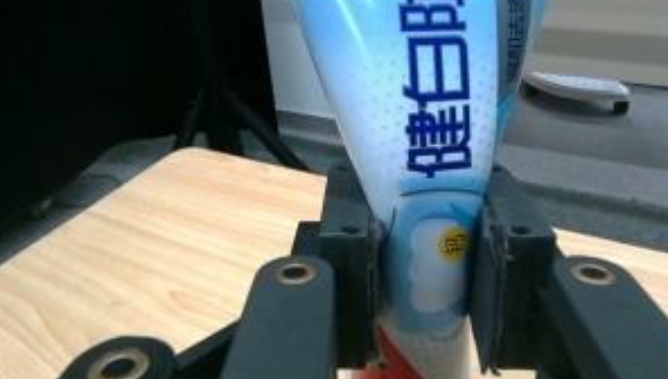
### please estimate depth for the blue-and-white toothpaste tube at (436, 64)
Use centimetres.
8 cm

